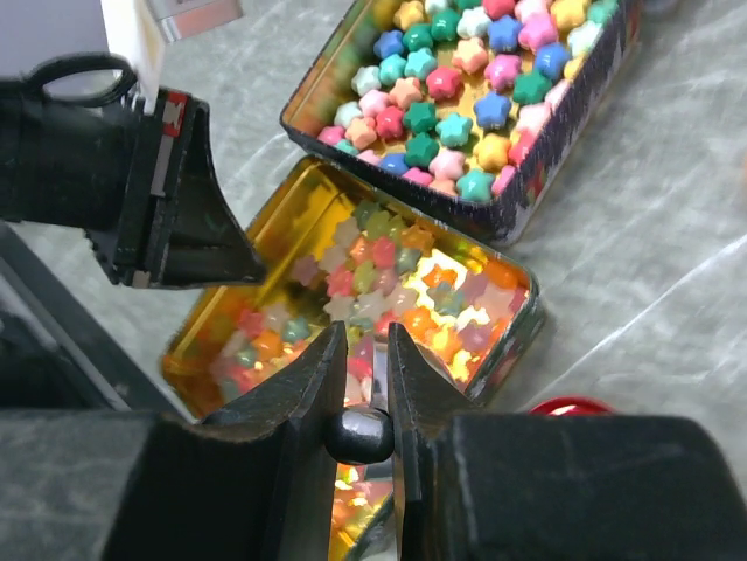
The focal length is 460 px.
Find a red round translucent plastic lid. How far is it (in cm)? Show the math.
Pixel: (569, 403)
Edges: (536, 406), (608, 406)
Span in pixels = 608 - 536 = 72 px
Physical span: about 3.3 cm
Distance = focal length * physical span / span in pixels = 460 * 3.3 / 72 = 21.1 cm
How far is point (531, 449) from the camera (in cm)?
3.2
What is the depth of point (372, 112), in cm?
32.8
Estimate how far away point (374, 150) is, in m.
0.329
